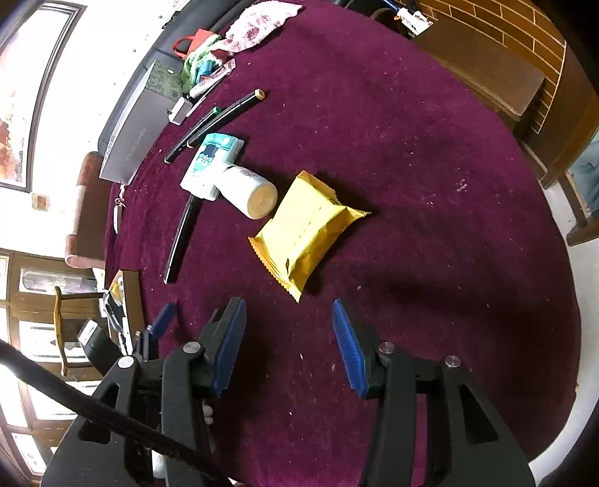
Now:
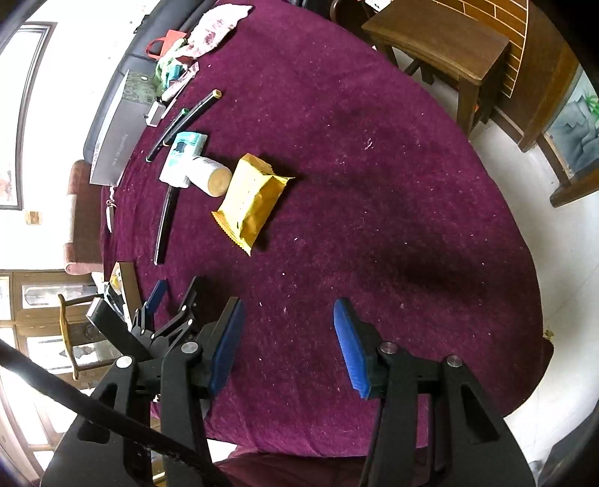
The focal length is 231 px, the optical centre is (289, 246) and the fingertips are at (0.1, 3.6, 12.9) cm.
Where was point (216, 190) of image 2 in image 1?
[257, 210]
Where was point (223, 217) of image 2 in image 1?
[263, 246]
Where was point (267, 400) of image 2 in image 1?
[290, 450]
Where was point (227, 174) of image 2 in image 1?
[273, 193]
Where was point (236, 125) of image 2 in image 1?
[284, 133]
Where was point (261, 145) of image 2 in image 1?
[318, 162]
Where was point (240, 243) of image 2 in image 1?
[284, 283]
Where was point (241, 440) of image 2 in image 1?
[250, 481]
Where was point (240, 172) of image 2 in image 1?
[296, 195]
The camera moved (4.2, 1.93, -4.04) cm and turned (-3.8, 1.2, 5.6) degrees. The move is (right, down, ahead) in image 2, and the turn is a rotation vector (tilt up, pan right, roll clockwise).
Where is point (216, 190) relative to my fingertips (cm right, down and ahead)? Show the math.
Match in image 1: (257, 210)
Lens distortion: too large to triangulate
Depth ≈ 22.9 cm
Right of the camera ≈ -7.6 cm
Down from the camera ≈ -5.9 cm
Offset = (right, down, depth) − fingertips = (-7.6, -5.9, 22.9) − (0.1, 3.6, 12.9) = (-7.7, -9.5, 10.0) cm
Would closing now pinch that exact spot? no
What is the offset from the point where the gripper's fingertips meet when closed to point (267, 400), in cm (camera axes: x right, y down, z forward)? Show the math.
Match in image 1: (290, 450)
Lens distortion: too large to triangulate
Depth ≈ 21.2 cm
Right of the camera ≈ -2.4 cm
Down from the camera ≈ 16.9 cm
Offset = (right, down, depth) − fingertips = (-2.4, 16.9, 21.2) − (0.1, 3.6, 12.9) = (-2.5, 13.3, 8.3) cm
Would closing now pinch that exact spot? no
